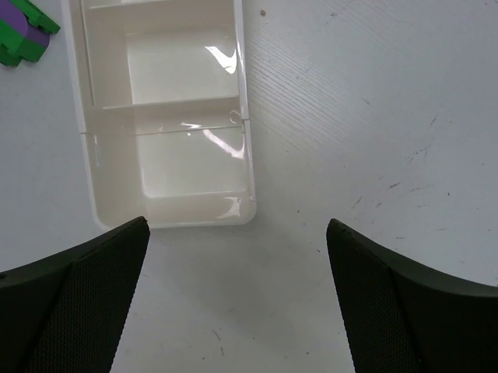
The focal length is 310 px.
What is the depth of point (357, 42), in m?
0.32
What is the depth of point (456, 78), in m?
0.32
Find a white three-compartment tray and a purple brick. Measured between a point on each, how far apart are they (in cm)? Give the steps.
White three-compartment tray: pixel (158, 71), depth ≈ 33.3 cm
Purple brick: pixel (14, 15), depth ≈ 30.7 cm
Difference across the image ≈ 14.6 cm
Depth difference = 33.3 − 30.7 = 2.6 cm
Straight-line distance = √(difference across the image² + depth difference²) = √(14.6² + 2.6²) = 14.8 cm
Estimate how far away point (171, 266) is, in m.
0.36
